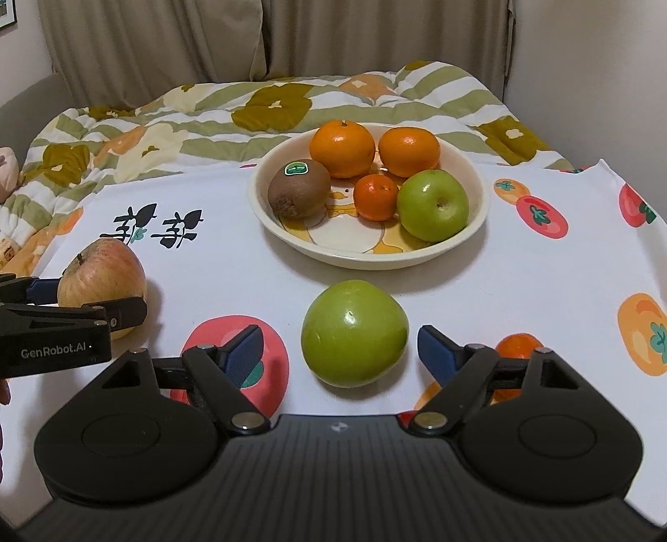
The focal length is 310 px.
From the camera, how far is the loose green apple near (354, 332) in m?
0.122
How far does the small orange fruit near (519, 346) lie from the point of view of this shot in m?
0.141
Could you estimate how far pixel (321, 189) is from the camera in m?
0.232
Which of pixel (394, 55) or the white printed cloth near (542, 275) is the shorter distance from the camera?
white printed cloth near (542, 275)
Is the cream bowl near (475, 225) farther from the camera than pixel (147, 23)? Return a boolean.
false
whether pixel (501, 169) is farther from the viewer than the small mandarin near (376, 197)
Return a boolean.
true
